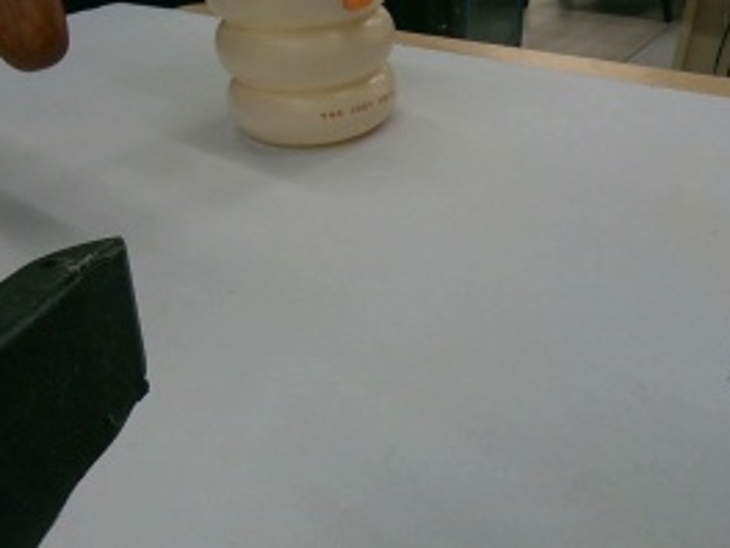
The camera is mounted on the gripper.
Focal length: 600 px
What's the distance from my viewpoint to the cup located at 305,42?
Looks like 31.1 cm.

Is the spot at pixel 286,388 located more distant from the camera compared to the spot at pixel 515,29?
Nope

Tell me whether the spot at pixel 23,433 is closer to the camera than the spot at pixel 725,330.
Yep

